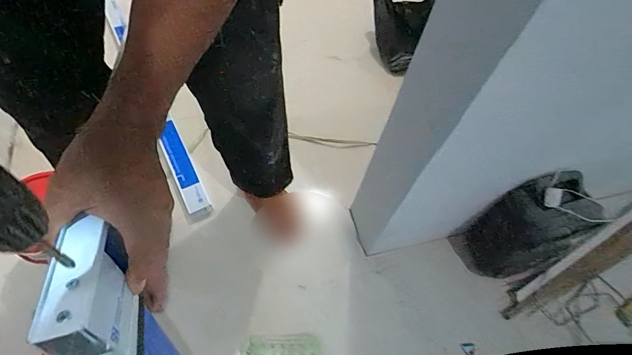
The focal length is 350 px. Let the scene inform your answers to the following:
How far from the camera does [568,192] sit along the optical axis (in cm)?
72.0

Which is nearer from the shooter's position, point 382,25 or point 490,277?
point 490,277

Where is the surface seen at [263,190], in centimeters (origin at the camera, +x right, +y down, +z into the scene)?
(-12.3, 3.0, 80.7)

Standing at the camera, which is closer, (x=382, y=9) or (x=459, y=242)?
(x=459, y=242)

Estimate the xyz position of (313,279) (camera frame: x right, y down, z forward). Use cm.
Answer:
(-0.6, 25.8, 88.5)

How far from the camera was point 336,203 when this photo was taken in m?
1.036

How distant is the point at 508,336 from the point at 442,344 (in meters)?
0.165

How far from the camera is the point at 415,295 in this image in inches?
33.72

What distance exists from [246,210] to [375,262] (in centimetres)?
37.0

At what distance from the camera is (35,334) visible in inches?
8.70

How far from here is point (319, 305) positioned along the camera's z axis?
845 millimetres

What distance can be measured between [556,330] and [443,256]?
0.296 m

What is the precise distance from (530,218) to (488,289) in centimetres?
24.3

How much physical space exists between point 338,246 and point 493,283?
39.4cm

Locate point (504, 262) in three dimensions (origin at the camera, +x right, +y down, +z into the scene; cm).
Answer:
(43.6, 19.6, 80.5)

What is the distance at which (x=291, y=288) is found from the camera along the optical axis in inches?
34.06

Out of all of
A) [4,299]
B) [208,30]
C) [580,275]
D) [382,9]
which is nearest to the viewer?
[208,30]

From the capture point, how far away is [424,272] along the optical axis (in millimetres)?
876

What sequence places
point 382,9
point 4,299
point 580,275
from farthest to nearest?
point 382,9
point 580,275
point 4,299

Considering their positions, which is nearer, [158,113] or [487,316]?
[158,113]

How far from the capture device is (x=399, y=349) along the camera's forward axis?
2.636 ft

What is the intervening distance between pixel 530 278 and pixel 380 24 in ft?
3.097

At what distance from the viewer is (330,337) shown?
0.803m
